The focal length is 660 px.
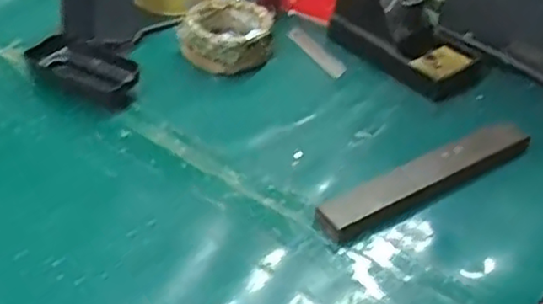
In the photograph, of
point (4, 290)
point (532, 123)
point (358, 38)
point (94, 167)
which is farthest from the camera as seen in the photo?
point (358, 38)

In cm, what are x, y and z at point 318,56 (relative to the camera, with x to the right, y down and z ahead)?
(4.9, -10.1, 68.7)

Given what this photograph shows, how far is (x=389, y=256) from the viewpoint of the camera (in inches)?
18.78

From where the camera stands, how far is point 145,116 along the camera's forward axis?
585 millimetres

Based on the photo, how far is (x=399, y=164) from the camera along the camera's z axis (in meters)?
0.550

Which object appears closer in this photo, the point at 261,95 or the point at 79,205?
the point at 79,205

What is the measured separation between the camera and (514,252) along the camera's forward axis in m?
0.493

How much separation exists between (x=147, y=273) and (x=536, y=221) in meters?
0.315

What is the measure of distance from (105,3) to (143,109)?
13.6cm

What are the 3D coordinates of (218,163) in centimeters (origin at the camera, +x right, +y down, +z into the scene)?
(-4.4, 1.0, 54.5)

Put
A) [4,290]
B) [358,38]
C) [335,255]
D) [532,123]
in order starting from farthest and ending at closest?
[358,38], [532,123], [335,255], [4,290]

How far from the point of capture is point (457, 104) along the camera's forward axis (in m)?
0.607

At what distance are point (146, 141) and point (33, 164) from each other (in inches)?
3.68

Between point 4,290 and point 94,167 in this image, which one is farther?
point 94,167

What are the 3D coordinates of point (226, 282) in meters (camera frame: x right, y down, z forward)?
(-0.030, 0.088, 0.443)

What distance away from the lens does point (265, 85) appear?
0.625 m

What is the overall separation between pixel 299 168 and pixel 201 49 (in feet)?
0.554

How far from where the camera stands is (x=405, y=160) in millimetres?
555

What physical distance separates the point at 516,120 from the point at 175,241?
32.4cm

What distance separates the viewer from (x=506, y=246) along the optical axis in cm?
50.1

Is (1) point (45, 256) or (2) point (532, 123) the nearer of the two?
(1) point (45, 256)

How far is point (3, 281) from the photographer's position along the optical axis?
0.432 metres

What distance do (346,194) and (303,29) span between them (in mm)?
265
